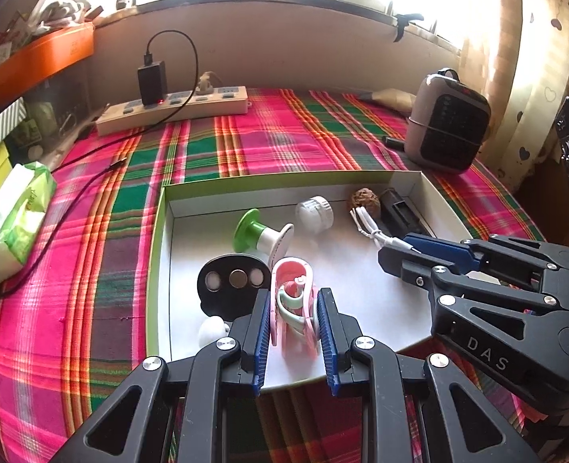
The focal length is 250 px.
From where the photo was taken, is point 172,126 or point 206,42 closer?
point 172,126

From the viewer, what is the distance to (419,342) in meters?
0.124

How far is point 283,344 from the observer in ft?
0.450

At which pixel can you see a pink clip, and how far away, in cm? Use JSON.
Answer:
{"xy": [293, 277], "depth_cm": 12.4}

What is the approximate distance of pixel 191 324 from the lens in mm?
139

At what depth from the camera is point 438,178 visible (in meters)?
0.284

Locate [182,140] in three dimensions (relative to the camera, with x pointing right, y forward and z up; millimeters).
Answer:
(-132, 283, 117)

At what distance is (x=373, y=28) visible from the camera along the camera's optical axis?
375 mm

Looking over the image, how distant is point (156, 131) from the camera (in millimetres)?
300

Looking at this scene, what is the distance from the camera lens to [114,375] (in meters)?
0.109

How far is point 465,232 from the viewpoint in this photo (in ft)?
0.560

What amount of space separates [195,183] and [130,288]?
0.304 ft

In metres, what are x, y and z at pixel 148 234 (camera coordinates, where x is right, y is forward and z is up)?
(-0.113, 0.183, -0.002)

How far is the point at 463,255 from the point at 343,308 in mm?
86

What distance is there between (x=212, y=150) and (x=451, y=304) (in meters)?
0.269

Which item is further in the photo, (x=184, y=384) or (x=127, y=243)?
(x=127, y=243)

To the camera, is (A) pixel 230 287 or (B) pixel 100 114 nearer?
(A) pixel 230 287

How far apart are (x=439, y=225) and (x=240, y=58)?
0.465 m
